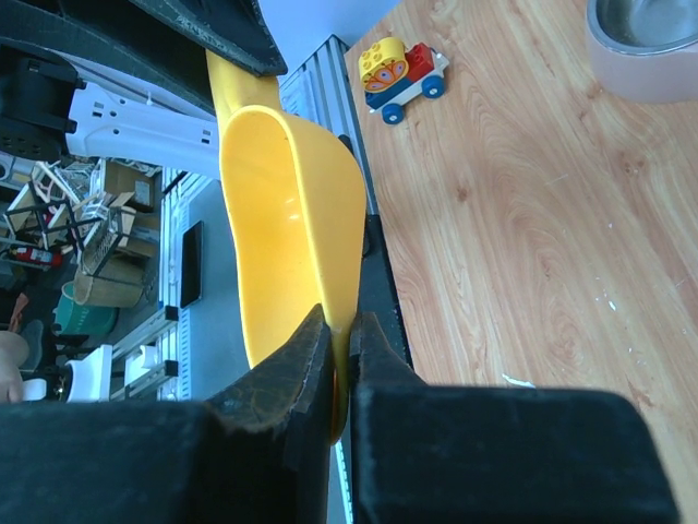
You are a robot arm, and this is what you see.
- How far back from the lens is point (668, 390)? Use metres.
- Looks like 0.342 metres.
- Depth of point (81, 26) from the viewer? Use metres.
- I'd say 0.191 metres.
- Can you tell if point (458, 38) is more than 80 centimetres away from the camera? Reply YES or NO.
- NO
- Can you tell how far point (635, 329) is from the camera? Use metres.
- I'd estimate 0.367 metres.
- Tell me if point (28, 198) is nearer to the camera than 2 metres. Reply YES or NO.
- NO
